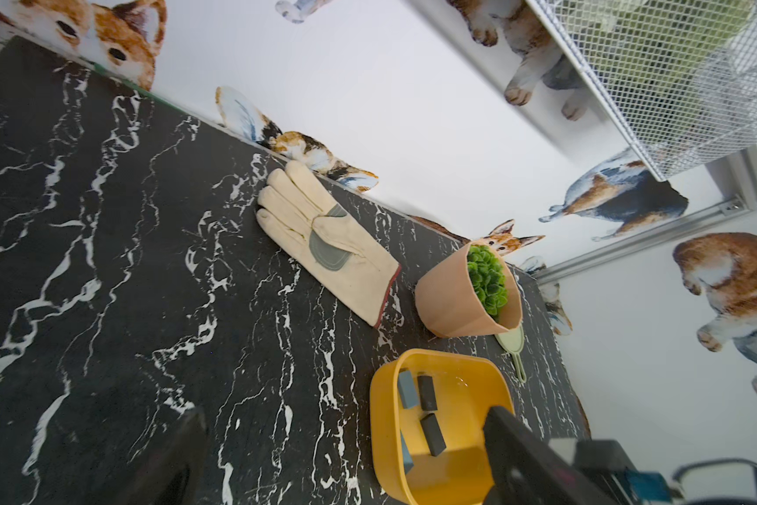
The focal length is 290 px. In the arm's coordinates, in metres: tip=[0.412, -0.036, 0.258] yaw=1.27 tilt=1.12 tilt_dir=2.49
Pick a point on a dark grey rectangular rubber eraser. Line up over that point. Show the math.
Dark grey rectangular rubber eraser: at (429, 422)
Going straight down, the gripper lands at: (194, 436)
Error right in the picture ≈ 0.298 m
Error up in the picture ≈ 0.019 m
Picture right, in the arm's axes = (cos(yaw), sin(yaw)) = (cos(1.27), sin(1.27)) = (0.296, 0.955)
Picture up, in the arm's axes = (-sin(yaw), cos(yaw)) = (-0.955, 0.296)
Move = error right * picture right + error up * picture up = 0.298 * (0.296, 0.955) + 0.019 * (-0.955, 0.296) = (0.070, 0.290) m
New position = tip + move = (0.412, -0.036) + (0.070, 0.290) = (0.482, 0.254) m
Distance to move = sqrt(0.070^2 + 0.290^2) = 0.298 m
Lined up to begin with (within 0.02 m)? 0.298 >= 0.02, so no
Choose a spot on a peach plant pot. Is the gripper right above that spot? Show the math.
Peach plant pot: at (452, 314)
Going straight down, the gripper lands at: (194, 436)
Error right in the picture ≈ 0.307 m
Error up in the picture ≈ 0.151 m
Picture right, in the arm's axes = (cos(yaw), sin(yaw)) = (cos(1.27), sin(1.27)) = (0.296, 0.955)
Picture up, in the arm's axes = (-sin(yaw), cos(yaw)) = (-0.955, 0.296)
Move = error right * picture right + error up * picture up = 0.307 * (0.296, 0.955) + 0.151 * (-0.955, 0.296) = (-0.053, 0.338) m
New position = tip + move = (0.412, -0.036) + (-0.053, 0.338) = (0.359, 0.302) m
Distance to move = sqrt((-0.053)^2 + 0.338^2) = 0.342 m
Lined up (within 0.02 m)? 0.342 >= 0.02, so no
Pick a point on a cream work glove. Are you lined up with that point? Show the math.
Cream work glove: at (303, 220)
Going straight down, the gripper lands at: (194, 436)
Error right in the picture ≈ 0.079 m
Error up in the picture ≈ 0.255 m
Picture right, in the arm's axes = (cos(yaw), sin(yaw)) = (cos(1.27), sin(1.27)) = (0.296, 0.955)
Picture up, in the arm's axes = (-sin(yaw), cos(yaw)) = (-0.955, 0.296)
Move = error right * picture right + error up * picture up = 0.079 * (0.296, 0.955) + 0.255 * (-0.955, 0.296) = (-0.220, 0.151) m
New position = tip + move = (0.412, -0.036) + (-0.220, 0.151) = (0.192, 0.115) m
Distance to move = sqrt((-0.220)^2 + 0.151^2) = 0.267 m
Lined up (within 0.02 m)? 0.267 >= 0.02, so no
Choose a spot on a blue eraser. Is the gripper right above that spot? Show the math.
Blue eraser: at (408, 395)
Going straight down, the gripper lands at: (194, 436)
Error right in the picture ≈ 0.263 m
Error up in the picture ≈ 0.050 m
Picture right, in the arm's axes = (cos(yaw), sin(yaw)) = (cos(1.27), sin(1.27)) = (0.296, 0.955)
Picture up, in the arm's axes = (-sin(yaw), cos(yaw)) = (-0.955, 0.296)
Move = error right * picture right + error up * picture up = 0.263 * (0.296, 0.955) + 0.050 * (-0.955, 0.296) = (0.030, 0.266) m
New position = tip + move = (0.412, -0.036) + (0.030, 0.266) = (0.442, 0.230) m
Distance to move = sqrt(0.030^2 + 0.266^2) = 0.268 m
Lined up (within 0.02 m)? 0.268 >= 0.02, so no
